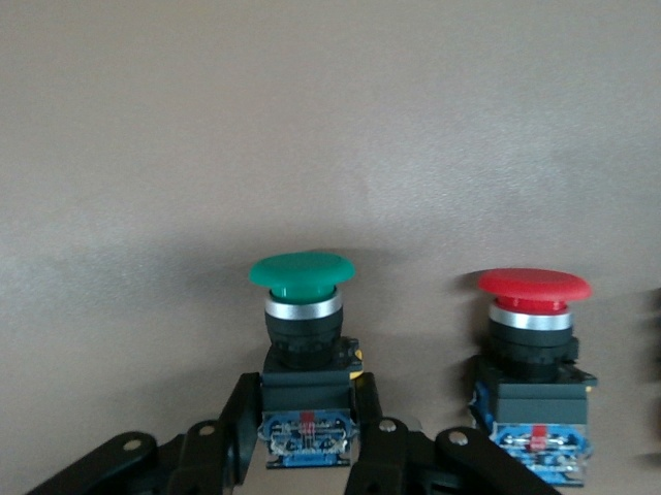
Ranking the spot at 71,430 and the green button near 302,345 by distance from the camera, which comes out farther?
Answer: The spot at 71,430
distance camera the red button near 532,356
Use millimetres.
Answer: ~145 millimetres
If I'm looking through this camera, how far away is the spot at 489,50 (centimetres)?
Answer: ~16.4 centimetres
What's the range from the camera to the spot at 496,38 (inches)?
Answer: ~6.4 inches
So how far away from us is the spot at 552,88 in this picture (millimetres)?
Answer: ~164 millimetres
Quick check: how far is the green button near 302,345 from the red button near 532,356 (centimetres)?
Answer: ~8.4 centimetres
